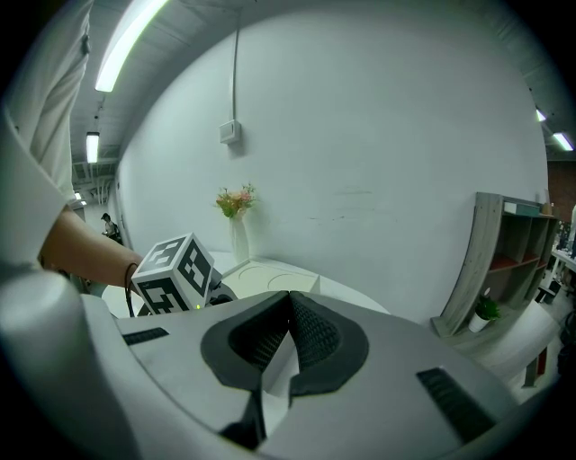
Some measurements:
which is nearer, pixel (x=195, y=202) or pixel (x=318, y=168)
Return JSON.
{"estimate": "pixel (x=318, y=168)"}

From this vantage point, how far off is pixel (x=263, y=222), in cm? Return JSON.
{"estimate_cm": 58.1}

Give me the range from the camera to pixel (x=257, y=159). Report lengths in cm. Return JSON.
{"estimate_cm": 52.0}

